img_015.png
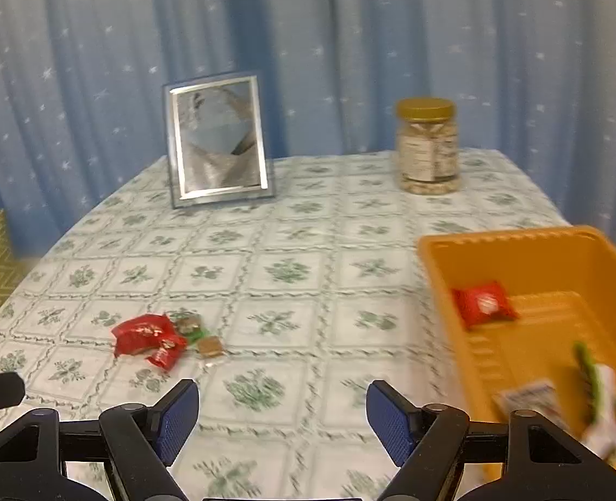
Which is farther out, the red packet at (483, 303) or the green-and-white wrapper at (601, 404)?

The red packet.

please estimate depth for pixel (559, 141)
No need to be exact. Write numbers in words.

Eight hundred thirty-nine millimetres.

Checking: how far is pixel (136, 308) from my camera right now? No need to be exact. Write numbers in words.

Four hundred forty-three millimetres.

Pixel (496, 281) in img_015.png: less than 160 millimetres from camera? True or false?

False.

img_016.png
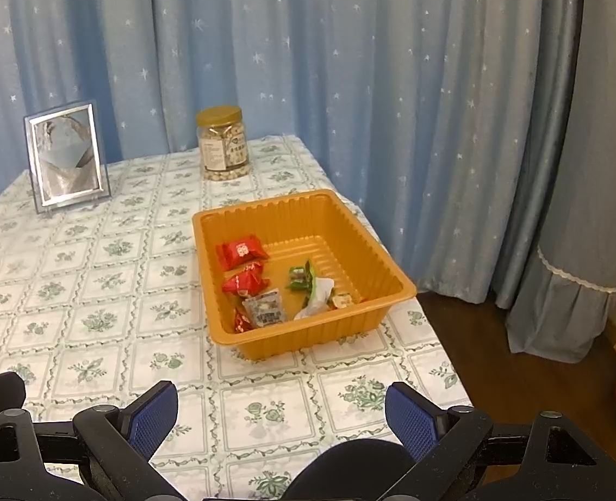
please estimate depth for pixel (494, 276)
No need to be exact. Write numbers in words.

One thousand five hundred seventy-nine millimetres.

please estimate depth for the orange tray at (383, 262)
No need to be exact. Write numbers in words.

Four hundred sixty-seven millimetres.

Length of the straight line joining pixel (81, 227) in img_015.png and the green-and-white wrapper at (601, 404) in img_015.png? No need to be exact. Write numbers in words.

Seven hundred ninety millimetres.

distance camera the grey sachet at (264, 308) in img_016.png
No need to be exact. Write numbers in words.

Four hundred sixty-six millimetres.

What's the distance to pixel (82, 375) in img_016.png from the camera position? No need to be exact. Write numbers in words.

Four hundred six millimetres.

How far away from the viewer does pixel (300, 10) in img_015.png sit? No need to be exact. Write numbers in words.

Seven hundred three millimetres.

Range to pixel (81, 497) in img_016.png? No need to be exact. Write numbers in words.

Forty-nine millimetres.

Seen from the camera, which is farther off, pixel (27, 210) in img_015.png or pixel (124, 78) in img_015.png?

Pixel (27, 210) in img_015.png.

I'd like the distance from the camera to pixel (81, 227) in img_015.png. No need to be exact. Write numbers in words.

Six hundred seventy-four millimetres.

